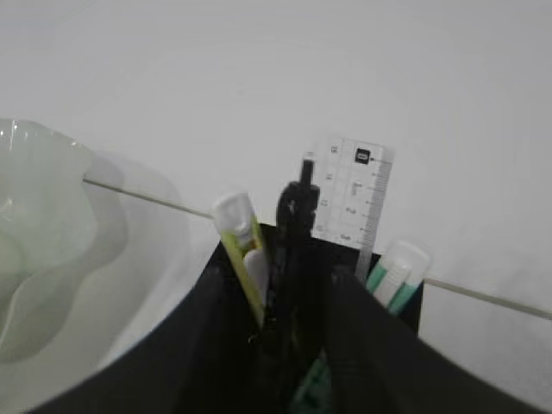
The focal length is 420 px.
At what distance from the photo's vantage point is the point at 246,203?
6.20 inches

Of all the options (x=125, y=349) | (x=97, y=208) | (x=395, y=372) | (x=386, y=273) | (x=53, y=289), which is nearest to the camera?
(x=395, y=372)

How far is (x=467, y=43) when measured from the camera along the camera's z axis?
456 mm

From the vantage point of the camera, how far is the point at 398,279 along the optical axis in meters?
0.142

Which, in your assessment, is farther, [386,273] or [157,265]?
[157,265]

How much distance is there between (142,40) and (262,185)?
11.28 inches

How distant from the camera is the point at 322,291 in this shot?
0.524 ft

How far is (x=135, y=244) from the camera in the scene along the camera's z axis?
29.2cm

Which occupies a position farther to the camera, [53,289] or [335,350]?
[53,289]

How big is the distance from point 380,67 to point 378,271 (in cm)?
33.2

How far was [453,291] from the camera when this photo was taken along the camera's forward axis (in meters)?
0.254

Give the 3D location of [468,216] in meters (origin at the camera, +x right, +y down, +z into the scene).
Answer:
(0.131, 0.018, 0.293)

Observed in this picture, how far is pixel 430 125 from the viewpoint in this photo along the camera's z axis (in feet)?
1.193

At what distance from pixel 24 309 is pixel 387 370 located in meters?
0.236

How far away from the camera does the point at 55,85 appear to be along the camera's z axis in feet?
1.450

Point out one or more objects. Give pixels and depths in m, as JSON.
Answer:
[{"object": "pen holder", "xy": [258, 344], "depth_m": 0.164}]

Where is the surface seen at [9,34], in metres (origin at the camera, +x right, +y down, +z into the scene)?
(-0.336, -0.196, 0.534)

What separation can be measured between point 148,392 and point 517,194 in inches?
12.08
